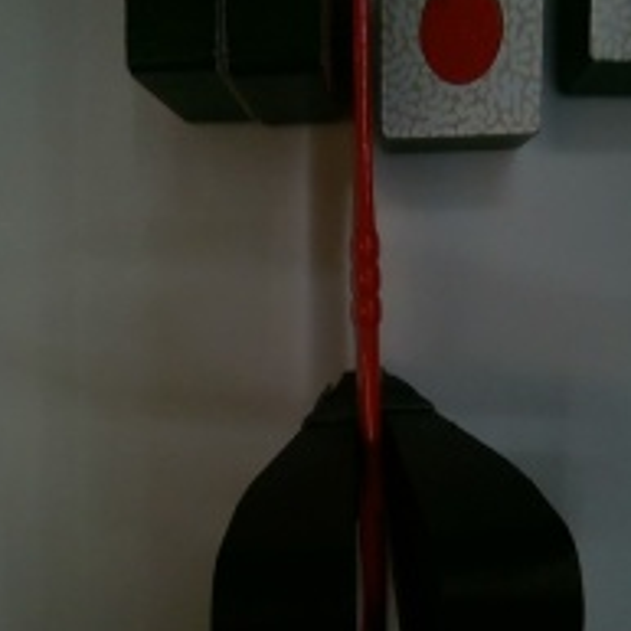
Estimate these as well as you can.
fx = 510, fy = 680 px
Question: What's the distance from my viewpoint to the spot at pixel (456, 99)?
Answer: approx. 0.116 meters

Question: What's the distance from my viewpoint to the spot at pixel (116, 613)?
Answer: approx. 0.157 meters

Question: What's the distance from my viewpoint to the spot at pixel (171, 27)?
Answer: approx. 0.109 meters

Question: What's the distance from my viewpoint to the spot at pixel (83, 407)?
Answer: approx. 0.155 meters

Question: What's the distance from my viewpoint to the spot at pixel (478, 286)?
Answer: approx. 0.138 meters

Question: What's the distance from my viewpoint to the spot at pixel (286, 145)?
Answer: approx. 0.144 meters

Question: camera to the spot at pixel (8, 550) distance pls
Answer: approx. 0.161 meters

